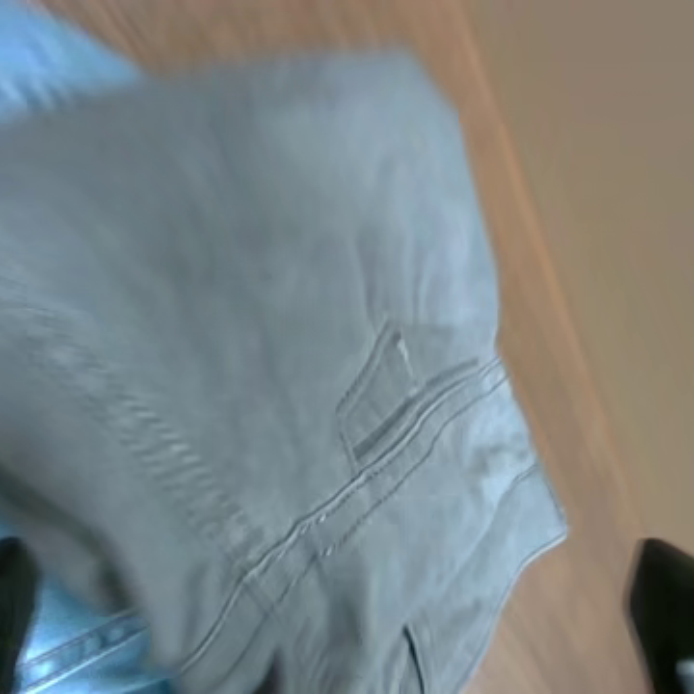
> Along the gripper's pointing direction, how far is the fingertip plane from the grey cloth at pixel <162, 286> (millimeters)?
165 millimeters from the fingertips.
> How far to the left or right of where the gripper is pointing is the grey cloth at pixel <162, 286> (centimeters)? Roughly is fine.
7 centimeters left, more or less.
